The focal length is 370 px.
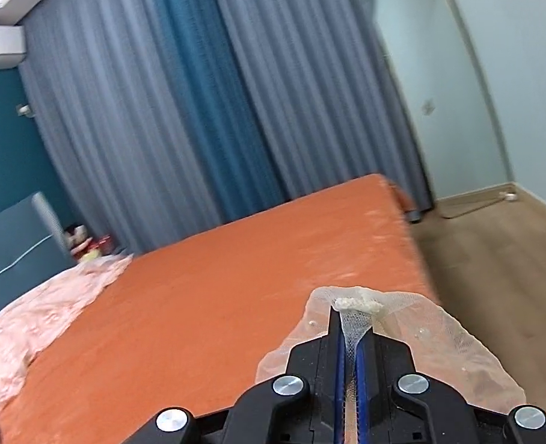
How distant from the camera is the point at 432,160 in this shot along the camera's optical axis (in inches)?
78.60

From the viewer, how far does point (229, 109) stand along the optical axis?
206.1 centimetres

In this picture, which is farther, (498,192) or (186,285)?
(498,192)

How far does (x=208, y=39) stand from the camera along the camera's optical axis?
1.953 meters

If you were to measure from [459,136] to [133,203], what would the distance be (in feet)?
6.890

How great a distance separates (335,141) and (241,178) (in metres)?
0.594

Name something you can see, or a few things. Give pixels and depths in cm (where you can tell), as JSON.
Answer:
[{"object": "pink quilt", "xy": [6, 345]}, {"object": "mesh bag", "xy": [444, 357]}, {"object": "orange bed", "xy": [205, 314], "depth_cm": 102.8}]

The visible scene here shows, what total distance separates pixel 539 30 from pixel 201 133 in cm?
181.9

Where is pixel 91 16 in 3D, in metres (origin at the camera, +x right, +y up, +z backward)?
(-1.293, 1.325, -2.006)

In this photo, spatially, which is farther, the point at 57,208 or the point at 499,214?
the point at 57,208

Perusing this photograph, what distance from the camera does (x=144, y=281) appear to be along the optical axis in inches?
61.78

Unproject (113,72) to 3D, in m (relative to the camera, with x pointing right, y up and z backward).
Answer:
(-1.070, 0.931, -2.115)

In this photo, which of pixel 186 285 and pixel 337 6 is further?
pixel 337 6

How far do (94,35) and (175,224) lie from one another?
1390mm

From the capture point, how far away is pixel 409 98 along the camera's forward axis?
1.924m

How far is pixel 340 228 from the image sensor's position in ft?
3.899

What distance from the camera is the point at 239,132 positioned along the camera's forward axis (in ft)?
6.887

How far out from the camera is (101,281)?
1.796 meters
